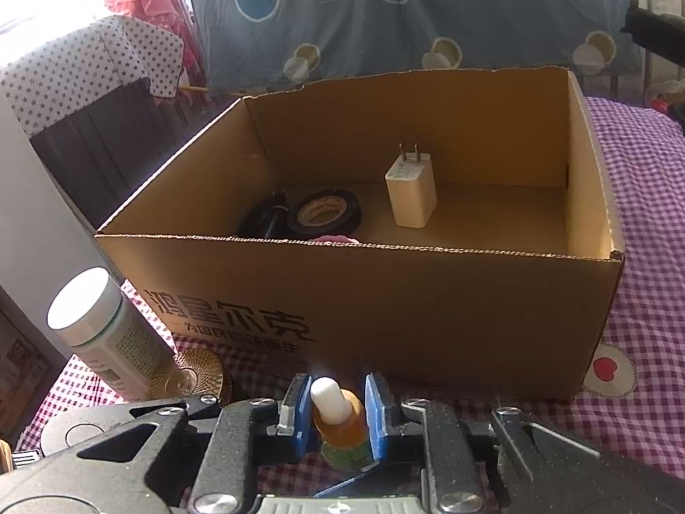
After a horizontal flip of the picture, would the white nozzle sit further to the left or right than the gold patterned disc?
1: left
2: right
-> 1
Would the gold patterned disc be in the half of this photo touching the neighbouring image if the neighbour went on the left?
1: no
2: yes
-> 2
